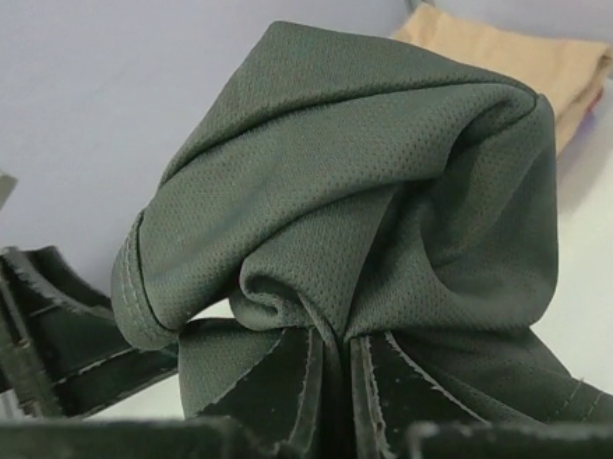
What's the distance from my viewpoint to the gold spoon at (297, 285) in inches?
I don't see a gold spoon.

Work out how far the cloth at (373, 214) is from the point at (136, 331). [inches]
Roughly 2.6 inches.

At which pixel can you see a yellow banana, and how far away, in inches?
I can't spot any yellow banana.

